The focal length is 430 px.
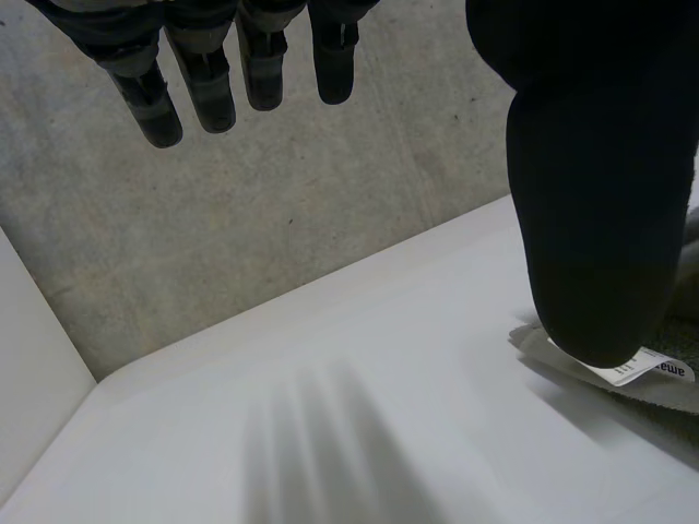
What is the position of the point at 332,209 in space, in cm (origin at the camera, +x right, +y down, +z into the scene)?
(-2.8, -8.8, 66.8)

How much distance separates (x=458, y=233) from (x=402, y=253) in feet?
0.282

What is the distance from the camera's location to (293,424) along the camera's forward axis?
309 millimetres

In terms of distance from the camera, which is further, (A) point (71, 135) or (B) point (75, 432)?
(A) point (71, 135)

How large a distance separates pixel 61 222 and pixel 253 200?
0.863ft

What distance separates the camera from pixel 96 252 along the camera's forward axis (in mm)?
604

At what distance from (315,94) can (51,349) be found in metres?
0.499

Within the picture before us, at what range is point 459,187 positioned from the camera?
70.8 centimetres

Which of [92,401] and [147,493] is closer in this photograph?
[147,493]

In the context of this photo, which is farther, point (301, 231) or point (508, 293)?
point (301, 231)

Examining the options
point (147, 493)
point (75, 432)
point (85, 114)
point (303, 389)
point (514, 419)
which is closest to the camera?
point (514, 419)

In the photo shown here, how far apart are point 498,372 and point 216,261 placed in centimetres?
47.7

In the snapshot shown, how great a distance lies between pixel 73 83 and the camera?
0.560m

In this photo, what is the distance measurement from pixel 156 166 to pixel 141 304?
0.202 metres

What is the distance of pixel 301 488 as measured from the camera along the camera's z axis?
0.796 feet

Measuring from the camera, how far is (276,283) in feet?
2.194

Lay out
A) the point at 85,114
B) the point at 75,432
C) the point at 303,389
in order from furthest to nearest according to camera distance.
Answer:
1. the point at 85,114
2. the point at 75,432
3. the point at 303,389

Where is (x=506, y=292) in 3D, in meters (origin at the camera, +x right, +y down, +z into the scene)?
(0.141, 0.024, 0.387)

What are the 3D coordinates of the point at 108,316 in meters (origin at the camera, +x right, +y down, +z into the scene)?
(-0.354, 0.074, 0.623)

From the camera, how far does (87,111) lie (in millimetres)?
569

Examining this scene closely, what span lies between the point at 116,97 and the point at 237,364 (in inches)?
15.82

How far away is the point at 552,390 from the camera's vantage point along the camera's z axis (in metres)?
0.243

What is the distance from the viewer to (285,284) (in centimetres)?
67.2
